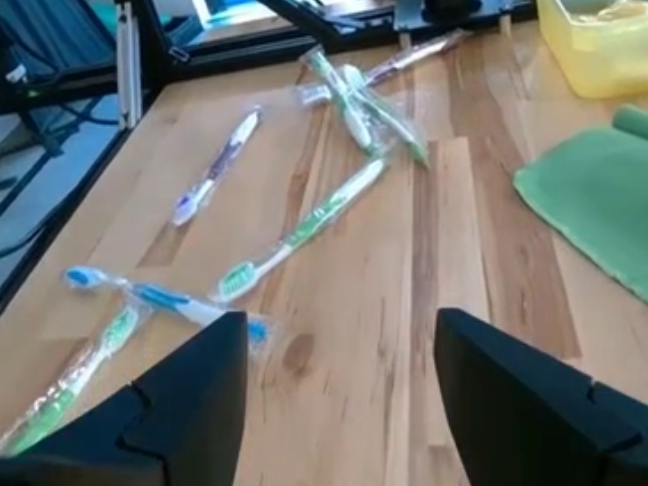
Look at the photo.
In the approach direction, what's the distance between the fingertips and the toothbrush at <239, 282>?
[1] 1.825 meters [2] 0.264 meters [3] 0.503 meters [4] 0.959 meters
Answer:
[2]
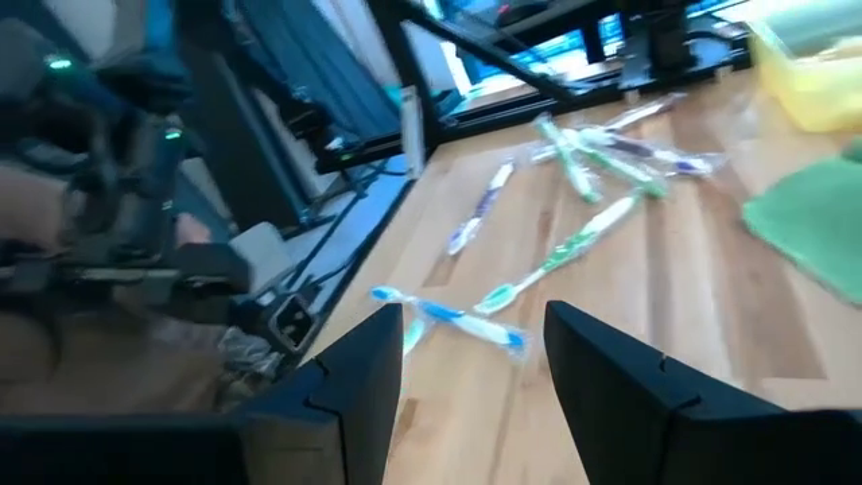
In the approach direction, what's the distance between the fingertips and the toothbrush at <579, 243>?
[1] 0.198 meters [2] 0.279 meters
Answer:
[2]
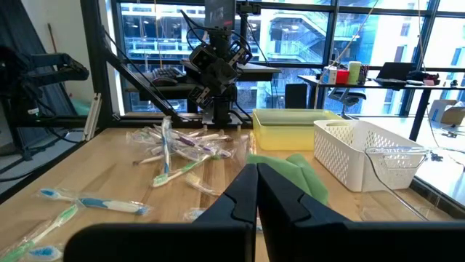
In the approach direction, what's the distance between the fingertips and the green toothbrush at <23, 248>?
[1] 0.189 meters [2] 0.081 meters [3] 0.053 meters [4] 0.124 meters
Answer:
[4]
